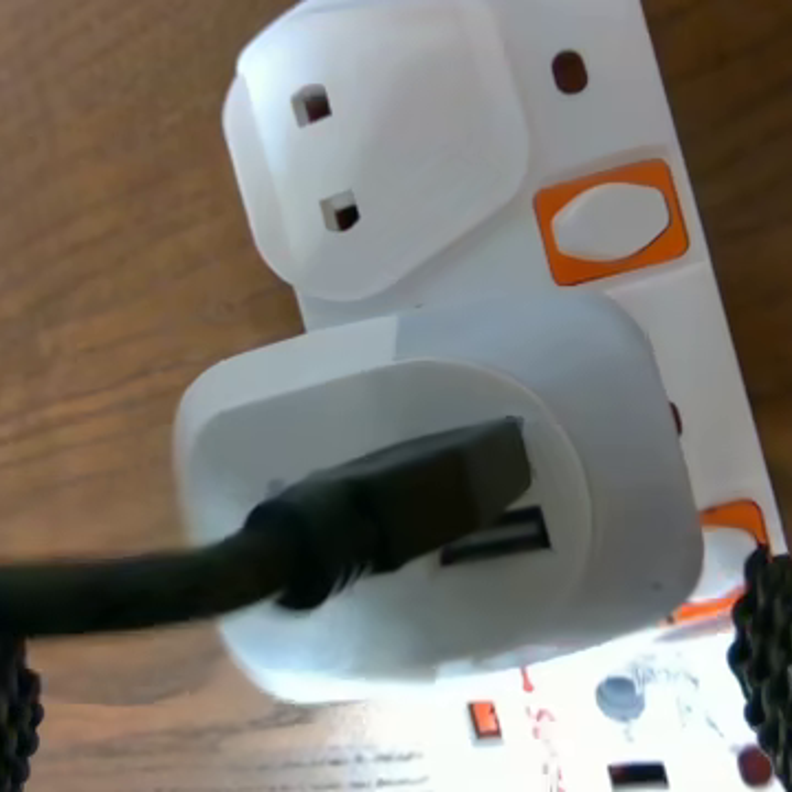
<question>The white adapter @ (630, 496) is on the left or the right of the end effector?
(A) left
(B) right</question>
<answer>(B) right</answer>
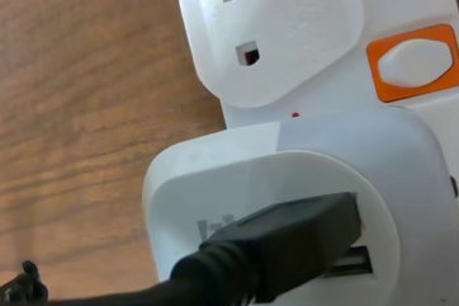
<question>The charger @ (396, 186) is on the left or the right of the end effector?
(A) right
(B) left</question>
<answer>(A) right</answer>
